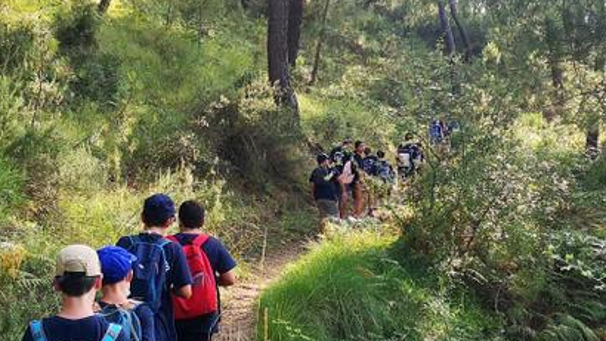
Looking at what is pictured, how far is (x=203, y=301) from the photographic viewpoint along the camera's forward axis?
468cm

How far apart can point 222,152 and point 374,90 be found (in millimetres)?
7259

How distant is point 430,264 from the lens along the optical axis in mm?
8861

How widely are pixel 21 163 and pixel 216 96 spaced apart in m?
6.34

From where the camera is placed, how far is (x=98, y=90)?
44.0 feet

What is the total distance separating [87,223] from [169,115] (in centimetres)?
580

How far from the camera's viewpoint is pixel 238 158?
14.3 m

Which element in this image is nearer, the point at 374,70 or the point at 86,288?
the point at 86,288

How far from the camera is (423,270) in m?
8.80

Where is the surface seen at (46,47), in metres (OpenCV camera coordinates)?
(-3.97, -1.90, 11.44)

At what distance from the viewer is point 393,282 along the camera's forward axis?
810 centimetres

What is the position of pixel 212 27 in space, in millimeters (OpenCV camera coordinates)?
(-2768, -4379, 22409)

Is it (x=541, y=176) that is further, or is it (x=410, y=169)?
(x=410, y=169)

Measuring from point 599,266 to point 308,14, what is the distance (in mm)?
20459

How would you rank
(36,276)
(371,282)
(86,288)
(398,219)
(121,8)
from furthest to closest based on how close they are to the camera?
(121,8), (398,219), (371,282), (36,276), (86,288)

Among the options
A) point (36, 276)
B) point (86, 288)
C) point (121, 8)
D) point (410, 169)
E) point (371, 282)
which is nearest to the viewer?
point (86, 288)

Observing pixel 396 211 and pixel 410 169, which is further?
pixel 410 169

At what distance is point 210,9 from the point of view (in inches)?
886

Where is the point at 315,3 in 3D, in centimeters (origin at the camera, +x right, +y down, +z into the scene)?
(44, -567, 2481)

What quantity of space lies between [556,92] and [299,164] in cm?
591

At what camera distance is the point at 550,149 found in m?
9.79

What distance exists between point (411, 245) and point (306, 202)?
17.8 feet

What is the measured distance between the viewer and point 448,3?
1091cm
